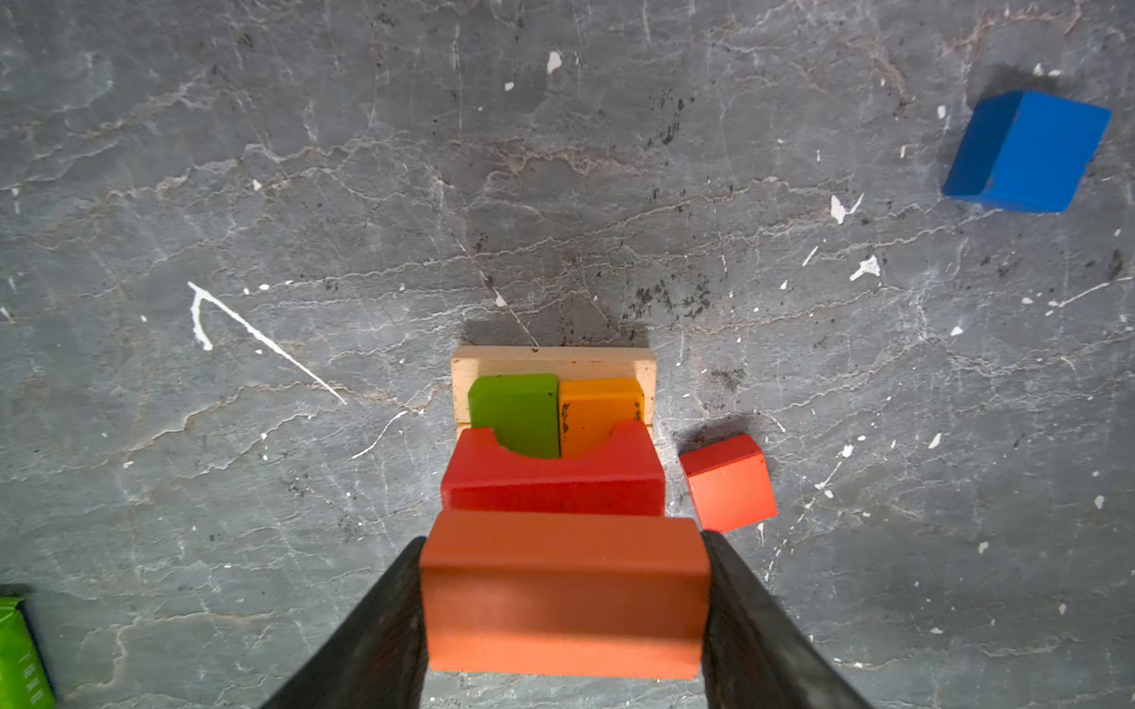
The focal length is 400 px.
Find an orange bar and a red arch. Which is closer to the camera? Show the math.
Orange bar: pixel (595, 409), depth ≈ 13.2 cm
Red arch: pixel (554, 480), depth ≈ 10.6 cm
Compare the depths: 10.6 < 13.2
Closer to the camera: red arch
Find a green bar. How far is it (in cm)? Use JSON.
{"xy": [515, 412], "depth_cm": 13.1}
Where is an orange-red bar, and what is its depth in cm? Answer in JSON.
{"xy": [566, 595], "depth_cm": 8.1}
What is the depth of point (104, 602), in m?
0.190
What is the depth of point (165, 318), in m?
0.154
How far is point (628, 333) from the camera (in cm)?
15.5
